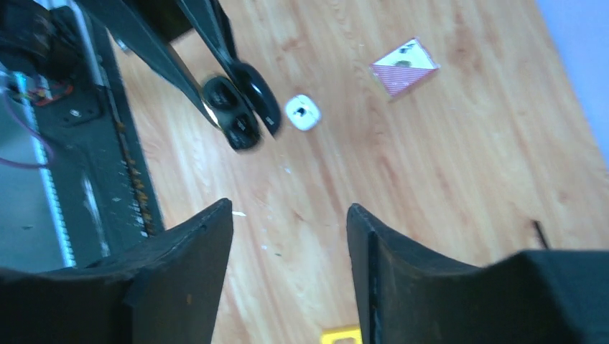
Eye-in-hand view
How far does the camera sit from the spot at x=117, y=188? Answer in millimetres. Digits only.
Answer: 491
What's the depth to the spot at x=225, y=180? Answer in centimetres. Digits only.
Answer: 49.3
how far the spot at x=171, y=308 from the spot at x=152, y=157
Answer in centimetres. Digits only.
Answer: 46.8
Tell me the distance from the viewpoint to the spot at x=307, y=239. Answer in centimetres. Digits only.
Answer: 48.5
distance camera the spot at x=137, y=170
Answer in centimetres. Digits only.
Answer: 49.9
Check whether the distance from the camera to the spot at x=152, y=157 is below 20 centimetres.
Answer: no
